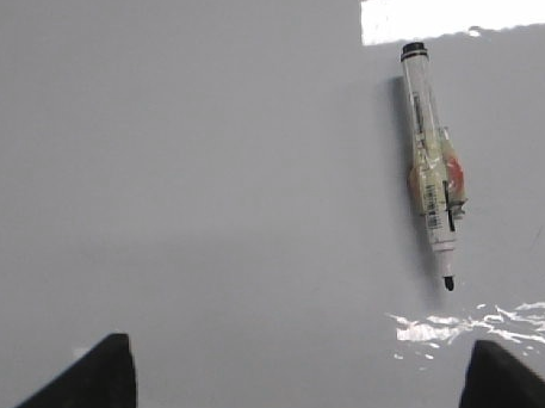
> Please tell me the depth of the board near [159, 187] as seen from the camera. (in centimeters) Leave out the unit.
36.0
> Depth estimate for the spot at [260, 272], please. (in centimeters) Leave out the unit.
34.5
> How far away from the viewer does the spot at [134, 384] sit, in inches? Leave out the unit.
4.5
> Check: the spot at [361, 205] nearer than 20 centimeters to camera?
No
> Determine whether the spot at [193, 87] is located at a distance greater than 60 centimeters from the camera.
No
